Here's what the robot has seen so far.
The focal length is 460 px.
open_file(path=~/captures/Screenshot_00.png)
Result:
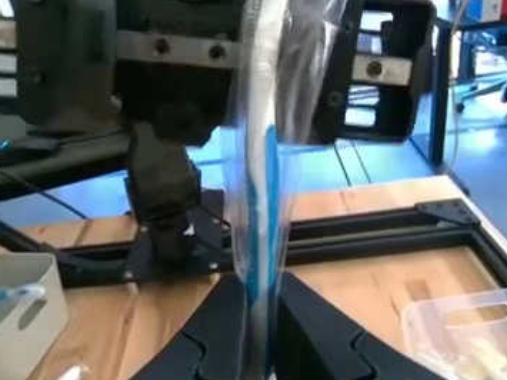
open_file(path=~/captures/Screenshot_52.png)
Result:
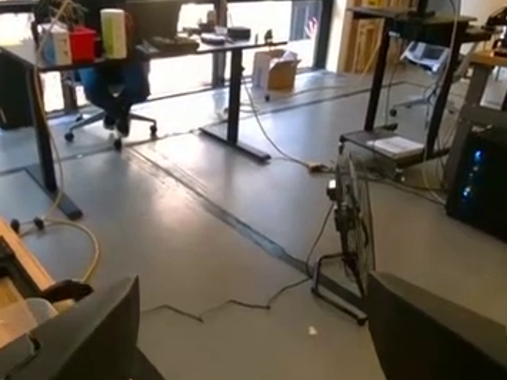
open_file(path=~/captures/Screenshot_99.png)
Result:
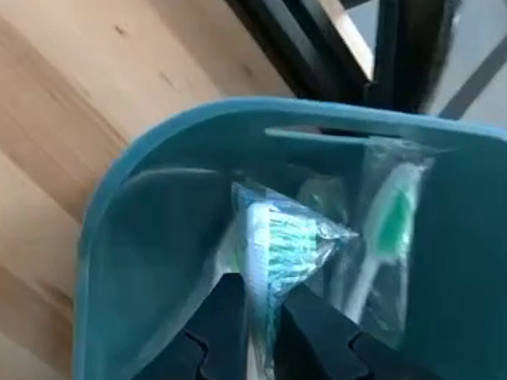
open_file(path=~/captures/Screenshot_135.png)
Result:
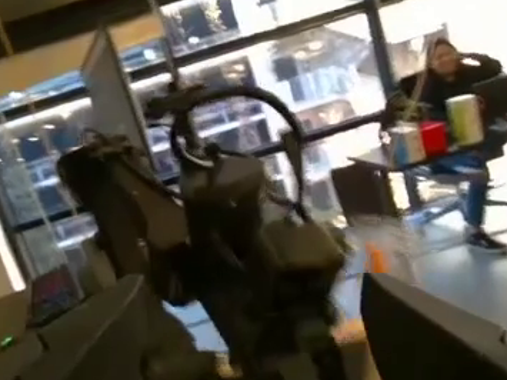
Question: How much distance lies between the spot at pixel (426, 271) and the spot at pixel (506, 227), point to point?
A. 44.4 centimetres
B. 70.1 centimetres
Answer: B

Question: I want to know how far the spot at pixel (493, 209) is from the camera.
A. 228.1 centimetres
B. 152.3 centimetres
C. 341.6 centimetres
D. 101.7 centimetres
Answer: C

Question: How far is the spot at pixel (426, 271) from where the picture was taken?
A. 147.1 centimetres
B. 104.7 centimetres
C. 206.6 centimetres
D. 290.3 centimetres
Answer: D

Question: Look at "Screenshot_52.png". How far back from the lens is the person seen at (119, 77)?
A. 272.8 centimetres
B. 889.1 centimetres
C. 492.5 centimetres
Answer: A

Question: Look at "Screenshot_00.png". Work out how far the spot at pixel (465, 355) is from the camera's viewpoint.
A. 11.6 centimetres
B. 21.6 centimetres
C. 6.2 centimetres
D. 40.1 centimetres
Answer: D

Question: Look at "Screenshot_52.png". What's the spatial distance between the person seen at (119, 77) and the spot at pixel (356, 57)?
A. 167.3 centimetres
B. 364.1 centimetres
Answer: B

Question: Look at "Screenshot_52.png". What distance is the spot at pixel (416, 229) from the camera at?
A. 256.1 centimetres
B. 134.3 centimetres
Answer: A

